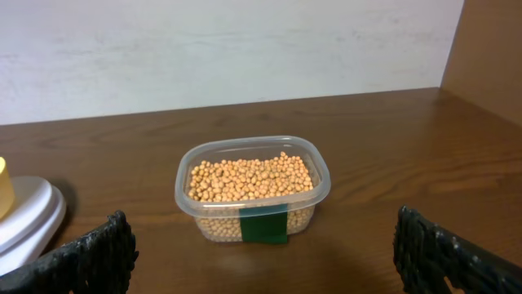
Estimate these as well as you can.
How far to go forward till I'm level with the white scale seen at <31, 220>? 15.2 cm
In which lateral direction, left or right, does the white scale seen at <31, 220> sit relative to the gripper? left
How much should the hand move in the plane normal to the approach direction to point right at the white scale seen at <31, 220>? 24.9 cm left, then 12.2 cm down
